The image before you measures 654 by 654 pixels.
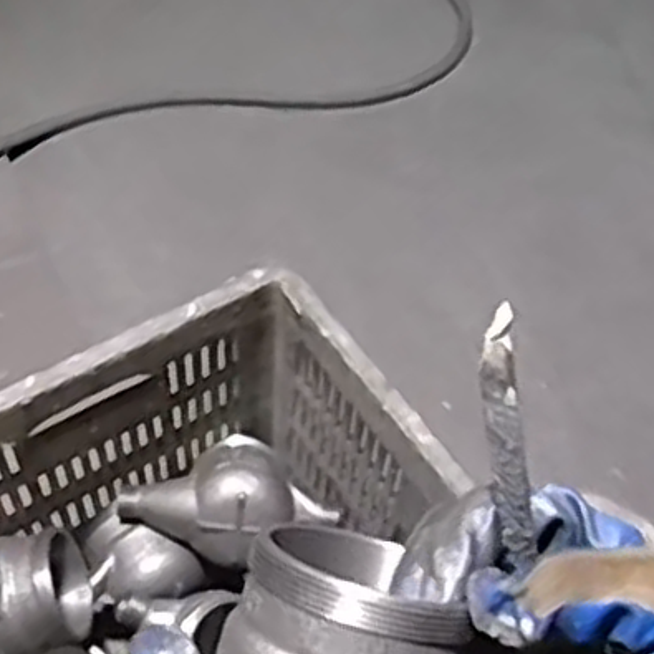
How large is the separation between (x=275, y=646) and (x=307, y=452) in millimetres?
499

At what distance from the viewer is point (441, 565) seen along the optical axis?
0.34m

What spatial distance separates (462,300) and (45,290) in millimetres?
408

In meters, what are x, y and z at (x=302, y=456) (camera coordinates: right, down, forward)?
(-0.020, 0.101, 0.832)

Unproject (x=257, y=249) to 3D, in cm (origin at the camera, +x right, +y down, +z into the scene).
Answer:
(-7.1, -7.9, 107.4)

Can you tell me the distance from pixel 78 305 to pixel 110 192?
16.9 cm

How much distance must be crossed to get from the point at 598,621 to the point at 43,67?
1079 mm

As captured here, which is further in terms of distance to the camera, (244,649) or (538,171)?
(538,171)

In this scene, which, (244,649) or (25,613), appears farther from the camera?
(25,613)

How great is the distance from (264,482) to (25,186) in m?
0.52

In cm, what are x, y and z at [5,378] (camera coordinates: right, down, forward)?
(-29.5, 4.7, 96.4)

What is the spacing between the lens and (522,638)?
32.1 cm

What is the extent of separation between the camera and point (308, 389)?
0.76 m

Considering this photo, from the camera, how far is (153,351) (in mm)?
693

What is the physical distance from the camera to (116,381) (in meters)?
0.69

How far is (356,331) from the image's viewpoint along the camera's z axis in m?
1.00

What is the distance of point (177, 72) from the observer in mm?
1231

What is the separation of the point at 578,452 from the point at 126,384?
1.400ft

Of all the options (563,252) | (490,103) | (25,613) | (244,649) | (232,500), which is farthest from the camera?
(490,103)

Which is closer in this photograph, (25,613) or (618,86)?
(25,613)

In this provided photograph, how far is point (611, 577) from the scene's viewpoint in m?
0.31

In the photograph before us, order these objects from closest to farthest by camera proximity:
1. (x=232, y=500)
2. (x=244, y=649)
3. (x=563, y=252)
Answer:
(x=244, y=649)
(x=232, y=500)
(x=563, y=252)

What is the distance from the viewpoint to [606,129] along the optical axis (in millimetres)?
1195
